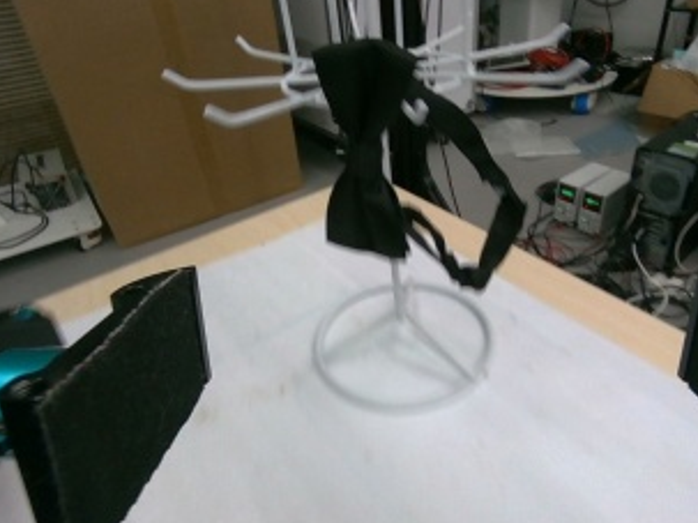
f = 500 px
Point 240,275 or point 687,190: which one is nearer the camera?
Point 240,275
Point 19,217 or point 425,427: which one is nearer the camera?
Point 425,427
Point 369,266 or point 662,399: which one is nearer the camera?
Point 662,399
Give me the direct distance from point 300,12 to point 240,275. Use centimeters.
197.1 cm
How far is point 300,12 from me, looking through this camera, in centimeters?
214.1 cm
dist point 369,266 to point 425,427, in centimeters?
19.0 cm
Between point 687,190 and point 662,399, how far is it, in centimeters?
122.4 cm
